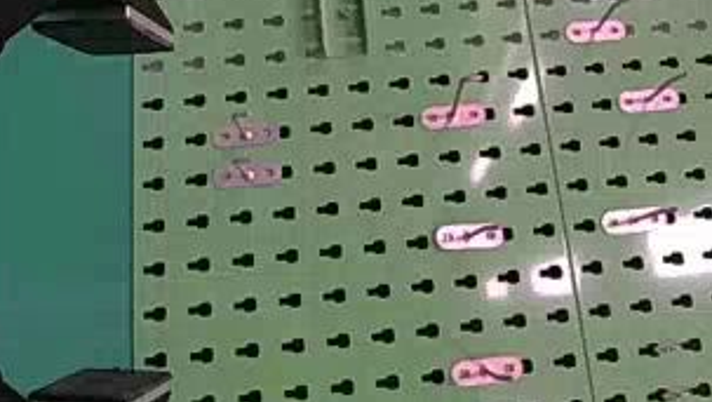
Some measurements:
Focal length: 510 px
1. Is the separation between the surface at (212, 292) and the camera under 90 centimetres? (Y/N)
Y
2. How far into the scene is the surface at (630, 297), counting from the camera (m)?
Maybe 0.523 metres.
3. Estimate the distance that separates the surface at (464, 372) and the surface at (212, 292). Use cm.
Somewhere around 27.7 centimetres.
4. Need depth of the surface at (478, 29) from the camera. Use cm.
Around 60.6 centimetres.
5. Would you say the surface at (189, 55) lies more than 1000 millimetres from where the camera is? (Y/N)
N
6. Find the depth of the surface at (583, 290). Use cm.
52.8 centimetres.
